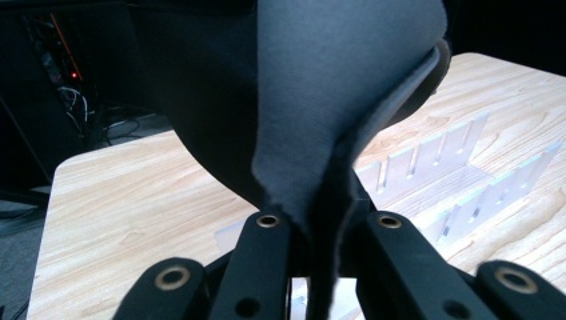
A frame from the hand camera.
Input: Estimate the distance that separates the point at x=323, y=60 and the dark cloth @ x=334, y=87.
Output: 7 millimetres
Input: Quick one: depth of the point at x=307, y=219?
[1] 82 millimetres
[2] 160 millimetres
[3] 42 millimetres
Output: 1
Input: Give the 3D distance separating the point at x=326, y=150 and the point at x=342, y=132.
Output: 6 millimetres
Input: From the camera, how far is the dark cloth @ x=334, y=87?
[1] 291 millimetres
[2] 146 millimetres
[3] 73 millimetres
Output: 3
Input: At what distance from the camera does the point at x=276, y=238 appear?
[1] 137 millimetres
[2] 70 millimetres
Output: 2
Input: what's the real distance the point at x=276, y=239 to the point at x=322, y=74
[1] 42 millimetres
[2] 26 millimetres
Output: 1
Input: If I'm looking through this camera, how far away is the point at x=326, y=150?
[1] 209 millimetres
[2] 78 millimetres
[3] 128 millimetres
[4] 340 millimetres
Output: 2
